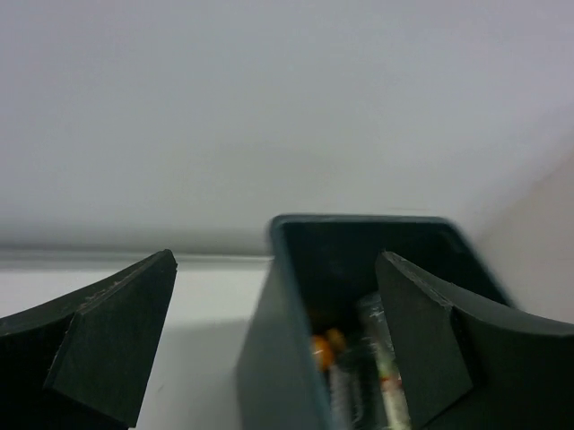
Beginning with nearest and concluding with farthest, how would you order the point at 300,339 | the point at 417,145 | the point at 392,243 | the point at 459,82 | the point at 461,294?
the point at 461,294, the point at 300,339, the point at 392,243, the point at 459,82, the point at 417,145

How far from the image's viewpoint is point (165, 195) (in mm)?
616

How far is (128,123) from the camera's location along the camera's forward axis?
1.655 feet

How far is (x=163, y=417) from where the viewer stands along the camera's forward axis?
1.648ft

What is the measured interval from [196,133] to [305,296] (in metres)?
0.294

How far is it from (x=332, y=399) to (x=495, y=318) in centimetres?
48.1

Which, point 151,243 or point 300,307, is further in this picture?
point 151,243

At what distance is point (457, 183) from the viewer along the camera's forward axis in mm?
756

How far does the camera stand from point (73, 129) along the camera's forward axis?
1.620ft

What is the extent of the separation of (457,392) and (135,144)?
21.56 inches

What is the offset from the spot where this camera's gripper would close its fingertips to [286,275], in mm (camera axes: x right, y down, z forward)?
(3, 36, 169)

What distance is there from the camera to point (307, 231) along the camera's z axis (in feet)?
1.264

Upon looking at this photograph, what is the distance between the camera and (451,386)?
3.26 inches

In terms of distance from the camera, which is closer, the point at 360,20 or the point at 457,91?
the point at 360,20

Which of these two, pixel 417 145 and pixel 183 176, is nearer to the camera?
pixel 183 176

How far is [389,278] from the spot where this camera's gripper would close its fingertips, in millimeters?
48

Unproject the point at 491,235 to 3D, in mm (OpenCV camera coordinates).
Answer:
(536, 52, 927)

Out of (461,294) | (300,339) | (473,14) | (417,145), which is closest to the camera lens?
(461,294)

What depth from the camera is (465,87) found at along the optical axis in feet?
1.895

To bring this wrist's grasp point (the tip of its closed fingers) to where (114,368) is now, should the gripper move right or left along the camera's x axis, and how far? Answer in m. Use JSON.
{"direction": "left", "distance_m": 0.043}

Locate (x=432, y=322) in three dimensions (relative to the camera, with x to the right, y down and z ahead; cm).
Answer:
(3.8, 2.9, 9.3)

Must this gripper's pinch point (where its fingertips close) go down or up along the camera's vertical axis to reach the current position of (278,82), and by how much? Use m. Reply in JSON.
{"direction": "up", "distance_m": 0.210}

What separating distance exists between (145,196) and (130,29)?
27.5 centimetres

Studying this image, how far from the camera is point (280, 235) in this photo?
34.9cm

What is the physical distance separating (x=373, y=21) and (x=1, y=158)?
56.0cm

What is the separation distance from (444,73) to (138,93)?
0.459m

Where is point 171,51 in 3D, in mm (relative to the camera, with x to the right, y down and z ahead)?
(-151, -209, 445)
